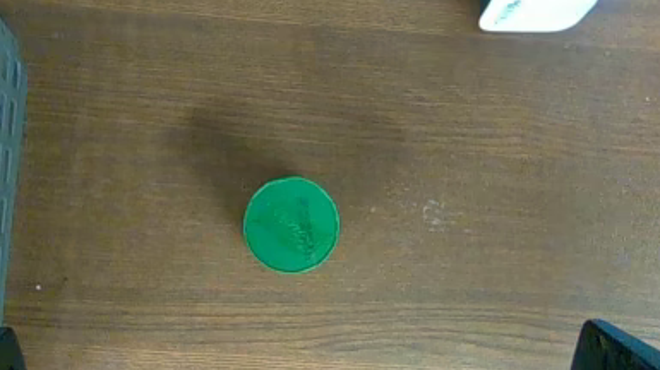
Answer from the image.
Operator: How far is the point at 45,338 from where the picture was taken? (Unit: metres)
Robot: Approx. 0.435 metres
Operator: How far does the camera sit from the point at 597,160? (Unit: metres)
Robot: Approx. 0.499 metres
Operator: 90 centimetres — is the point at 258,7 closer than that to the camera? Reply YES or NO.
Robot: YES
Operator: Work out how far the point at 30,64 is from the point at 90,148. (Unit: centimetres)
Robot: Approx. 9.1 centimetres
